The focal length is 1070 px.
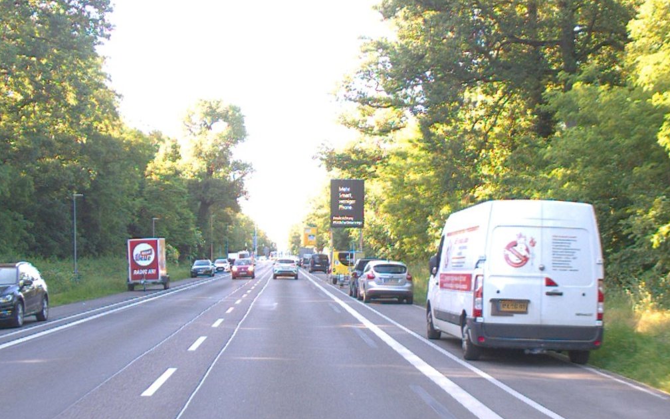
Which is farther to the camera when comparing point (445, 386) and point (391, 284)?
point (391, 284)

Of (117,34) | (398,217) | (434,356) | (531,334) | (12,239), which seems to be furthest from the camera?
(398,217)

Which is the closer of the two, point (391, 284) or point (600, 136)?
point (600, 136)

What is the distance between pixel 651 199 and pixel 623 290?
407 centimetres

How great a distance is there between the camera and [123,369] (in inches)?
587

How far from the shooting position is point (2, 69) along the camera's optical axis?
190 ft

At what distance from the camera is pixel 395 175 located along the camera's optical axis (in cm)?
7426

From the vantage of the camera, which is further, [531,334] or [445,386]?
[531,334]

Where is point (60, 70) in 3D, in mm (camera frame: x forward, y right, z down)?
(53563, -13685, -6567)

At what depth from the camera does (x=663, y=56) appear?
3045 centimetres

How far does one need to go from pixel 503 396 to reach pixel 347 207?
60025mm

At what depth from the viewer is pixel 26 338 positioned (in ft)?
70.1

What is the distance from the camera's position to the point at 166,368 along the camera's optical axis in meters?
15.0

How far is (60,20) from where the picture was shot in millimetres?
52483

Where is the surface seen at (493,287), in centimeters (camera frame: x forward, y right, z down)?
(1628, 241, 113)

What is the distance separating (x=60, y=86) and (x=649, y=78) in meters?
33.0

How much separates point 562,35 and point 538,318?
32343 mm

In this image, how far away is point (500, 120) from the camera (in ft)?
203

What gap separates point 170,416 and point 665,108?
23.6 m

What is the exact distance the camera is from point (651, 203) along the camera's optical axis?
2944 cm

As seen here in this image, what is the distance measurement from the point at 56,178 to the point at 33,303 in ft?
140

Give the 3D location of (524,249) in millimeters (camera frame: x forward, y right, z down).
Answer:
(16342, 2882, 572)

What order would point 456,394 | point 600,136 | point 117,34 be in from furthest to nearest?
1. point 117,34
2. point 600,136
3. point 456,394
